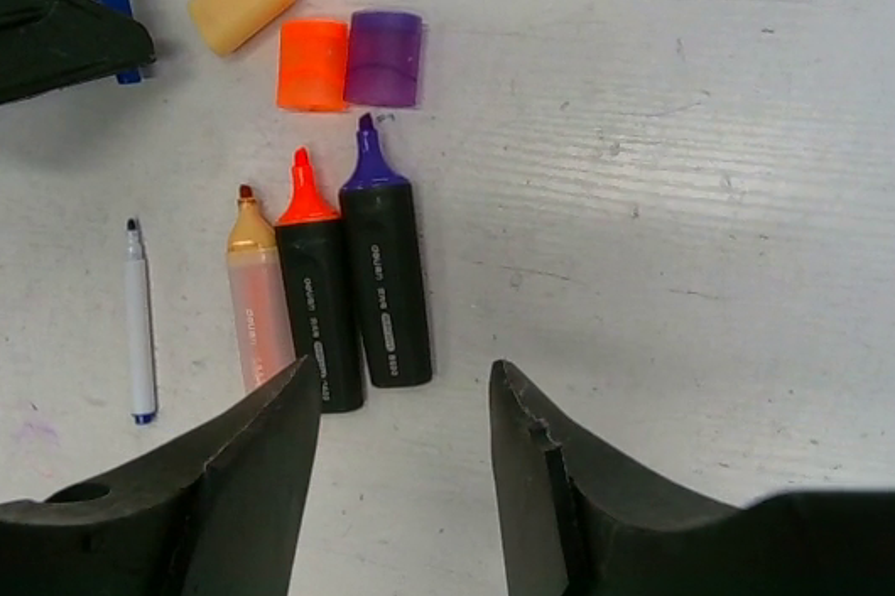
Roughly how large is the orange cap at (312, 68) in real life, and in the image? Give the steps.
Actual size ~ 3.2 cm
Opposite edges: (311, 110), (314, 19)
Size in pixels = sqrt((314 - 311)**2 + (110 - 19)**2) = 91 px
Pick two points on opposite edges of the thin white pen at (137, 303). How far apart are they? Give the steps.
Actual size ~ 8.8 cm
Opposite edges: (132, 218), (145, 422)
Size in pixels = sqrt((145 - 132)**2 + (422 - 218)**2) = 204 px
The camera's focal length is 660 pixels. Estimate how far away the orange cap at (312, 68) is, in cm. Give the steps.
Distance = focal length * actual size / size in pixels = 660 * 3.2 / 91 = 23.2 cm
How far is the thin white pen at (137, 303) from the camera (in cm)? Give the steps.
Distance = focal length * actual size / size in pixels = 660 * 8.8 / 204 = 28.5 cm
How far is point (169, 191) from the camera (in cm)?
27.5
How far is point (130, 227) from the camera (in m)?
0.283
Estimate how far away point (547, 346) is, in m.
0.238
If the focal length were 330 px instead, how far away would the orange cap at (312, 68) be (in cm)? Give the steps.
Distance = focal length * actual size / size in pixels = 330 * 3.2 / 91 = 11.6 cm
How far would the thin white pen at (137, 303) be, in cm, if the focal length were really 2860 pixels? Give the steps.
Distance = focal length * actual size / size in pixels = 2860 * 8.8 / 204 = 123.4 cm
